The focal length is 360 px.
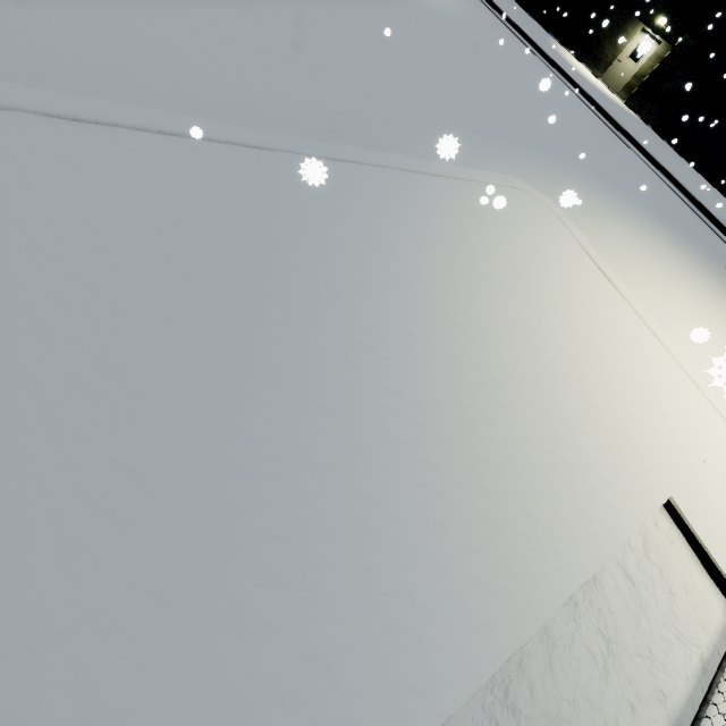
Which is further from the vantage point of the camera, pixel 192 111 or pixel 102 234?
pixel 192 111

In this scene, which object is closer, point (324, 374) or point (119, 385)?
point (119, 385)

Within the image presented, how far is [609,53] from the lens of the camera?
66.9ft

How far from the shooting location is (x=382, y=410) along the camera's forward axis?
2873 millimetres

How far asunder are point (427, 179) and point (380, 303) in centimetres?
283

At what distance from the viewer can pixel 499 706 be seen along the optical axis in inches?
89.5

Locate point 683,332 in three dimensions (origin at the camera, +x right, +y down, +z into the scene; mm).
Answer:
(6190, -581, 7012)

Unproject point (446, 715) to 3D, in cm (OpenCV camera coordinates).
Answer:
(46, 195, 201)

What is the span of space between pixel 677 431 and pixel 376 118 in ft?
21.4

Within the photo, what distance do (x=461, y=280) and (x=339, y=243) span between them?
5.00ft

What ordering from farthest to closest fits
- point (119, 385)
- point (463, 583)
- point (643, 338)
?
point (643, 338), point (463, 583), point (119, 385)

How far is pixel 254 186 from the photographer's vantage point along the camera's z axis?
3629 millimetres

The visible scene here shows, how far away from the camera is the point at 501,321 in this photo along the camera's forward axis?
420cm

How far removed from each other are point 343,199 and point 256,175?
957 millimetres

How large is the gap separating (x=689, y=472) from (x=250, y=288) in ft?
17.0

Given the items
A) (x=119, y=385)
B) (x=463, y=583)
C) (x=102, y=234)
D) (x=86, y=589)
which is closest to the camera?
(x=86, y=589)

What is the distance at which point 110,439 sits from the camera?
6.66ft

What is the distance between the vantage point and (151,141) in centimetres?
335

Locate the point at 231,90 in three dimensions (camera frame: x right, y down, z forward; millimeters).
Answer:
(-1758, -3661, 4871)

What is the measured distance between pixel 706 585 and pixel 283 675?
420 cm

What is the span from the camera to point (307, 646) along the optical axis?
192 centimetres

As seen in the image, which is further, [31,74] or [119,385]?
[31,74]

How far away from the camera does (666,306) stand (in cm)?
736
